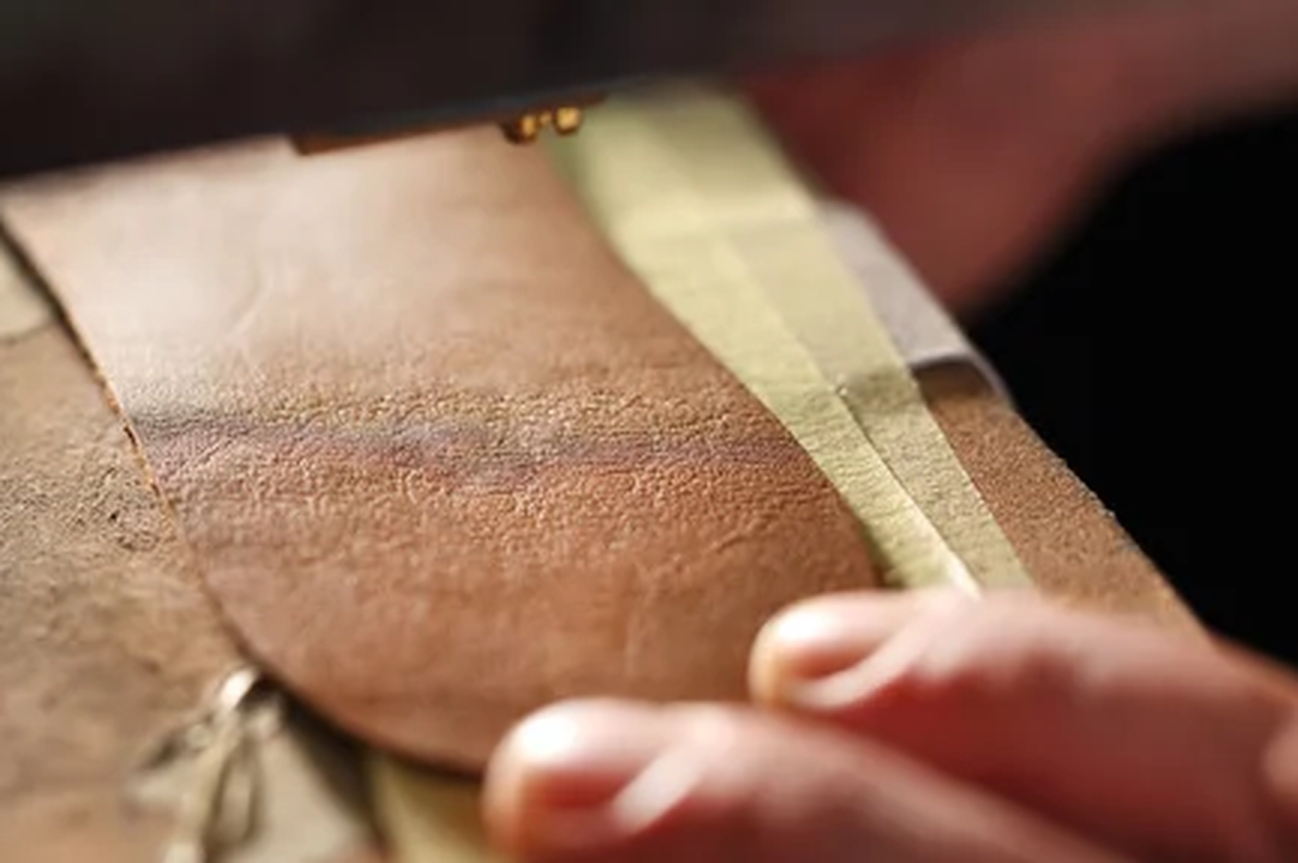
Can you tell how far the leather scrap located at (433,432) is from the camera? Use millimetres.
213 mm
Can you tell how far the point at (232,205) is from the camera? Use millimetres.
242 mm
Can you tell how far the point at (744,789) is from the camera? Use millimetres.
179 mm
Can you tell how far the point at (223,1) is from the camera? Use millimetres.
175 mm
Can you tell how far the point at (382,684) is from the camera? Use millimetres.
194 mm
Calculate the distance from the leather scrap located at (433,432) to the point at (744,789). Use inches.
1.7 in
